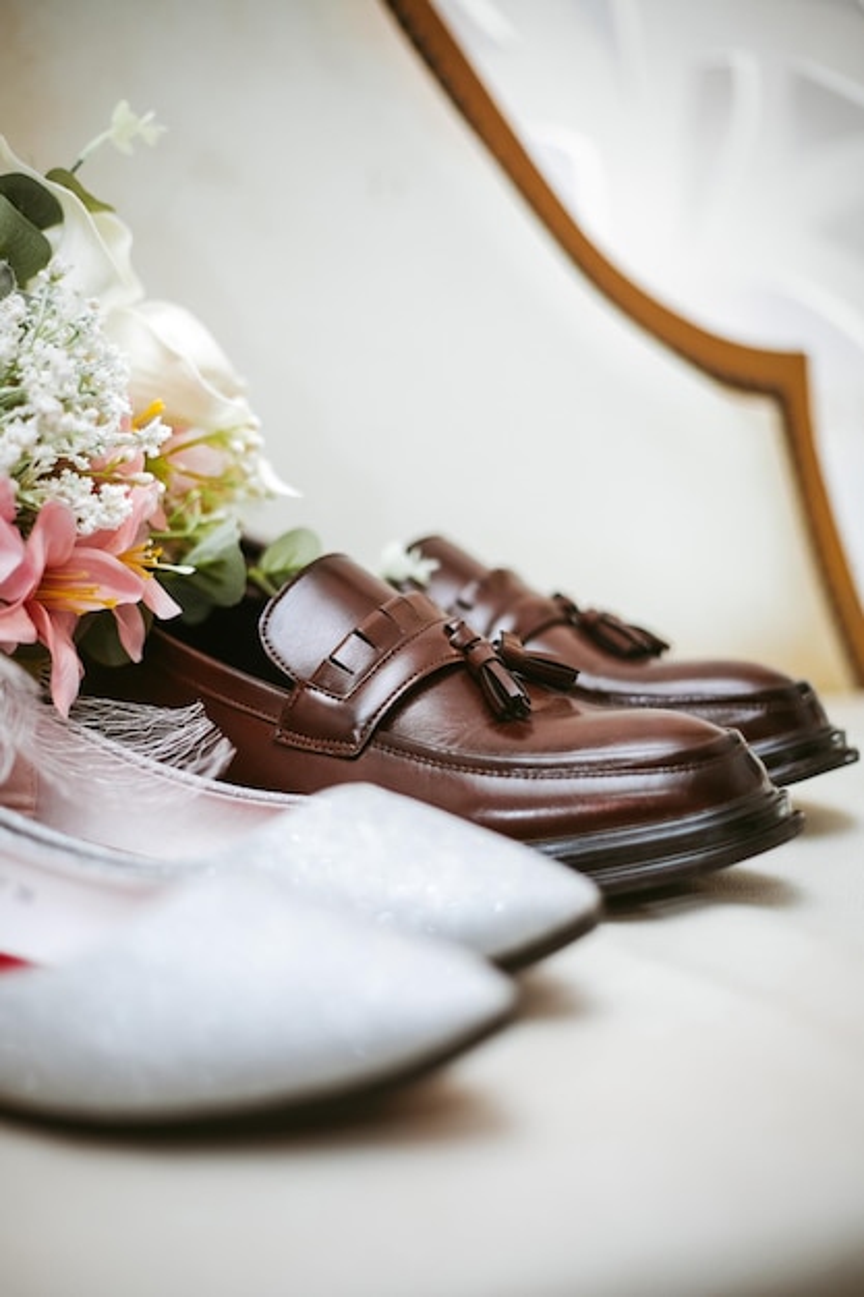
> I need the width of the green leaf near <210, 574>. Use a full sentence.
The width across the green leaf near <210, 574> works out to 2.7 cm.
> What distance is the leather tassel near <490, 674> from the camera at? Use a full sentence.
The range from the camera to the leather tassel near <490, 674> is 61.3 cm.
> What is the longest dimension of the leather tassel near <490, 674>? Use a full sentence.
The true length of the leather tassel near <490, 674>, not its pixel size, is 4.1 cm.
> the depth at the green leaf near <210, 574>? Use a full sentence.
The camera sees the green leaf near <210, 574> at a depth of 69.0 cm.
